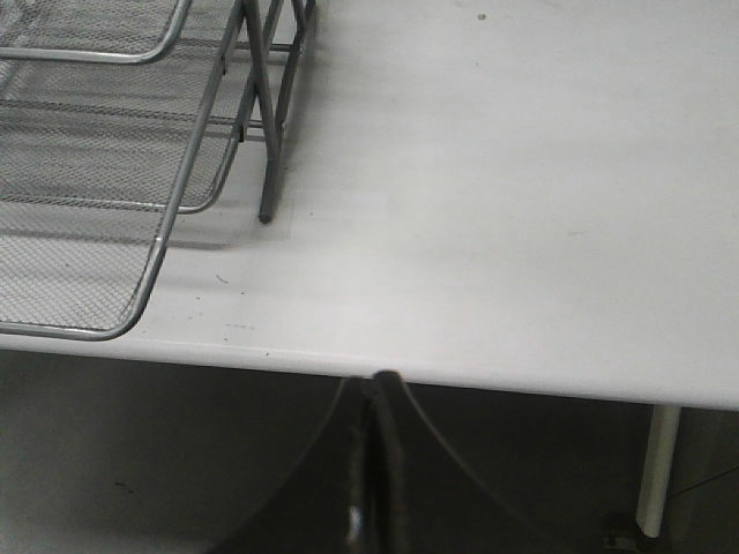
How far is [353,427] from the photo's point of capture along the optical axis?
8.9 cm

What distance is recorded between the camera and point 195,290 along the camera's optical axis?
421mm

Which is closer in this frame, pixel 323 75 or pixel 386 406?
pixel 386 406

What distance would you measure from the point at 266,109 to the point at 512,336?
9.83 inches

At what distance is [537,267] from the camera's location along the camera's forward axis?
0.426 metres

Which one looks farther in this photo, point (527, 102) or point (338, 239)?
point (527, 102)

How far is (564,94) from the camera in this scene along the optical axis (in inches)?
20.55

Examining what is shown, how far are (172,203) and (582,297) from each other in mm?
286

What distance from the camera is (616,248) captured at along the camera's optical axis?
1.423 feet

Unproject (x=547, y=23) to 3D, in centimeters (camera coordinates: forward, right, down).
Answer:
(57.4, 18.2, -24.0)

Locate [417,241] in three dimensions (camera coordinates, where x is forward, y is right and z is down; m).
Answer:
(0.440, 0.040, -0.017)

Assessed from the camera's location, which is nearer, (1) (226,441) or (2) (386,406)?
(2) (386,406)

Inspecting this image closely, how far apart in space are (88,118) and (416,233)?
309 millimetres

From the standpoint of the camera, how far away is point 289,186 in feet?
1.546

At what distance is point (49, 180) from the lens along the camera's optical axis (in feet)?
1.543

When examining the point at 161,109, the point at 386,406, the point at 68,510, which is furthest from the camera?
the point at 68,510

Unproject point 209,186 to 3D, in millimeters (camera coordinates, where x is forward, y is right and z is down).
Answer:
(412, -113, -56)

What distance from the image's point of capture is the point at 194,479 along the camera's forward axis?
3.471 ft

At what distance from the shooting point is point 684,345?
0.391 metres

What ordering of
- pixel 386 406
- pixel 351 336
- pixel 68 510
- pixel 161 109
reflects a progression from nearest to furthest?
pixel 386 406 → pixel 351 336 → pixel 161 109 → pixel 68 510

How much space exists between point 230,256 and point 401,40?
28.7 centimetres

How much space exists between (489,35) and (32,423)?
1102 mm

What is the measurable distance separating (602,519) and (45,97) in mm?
1019
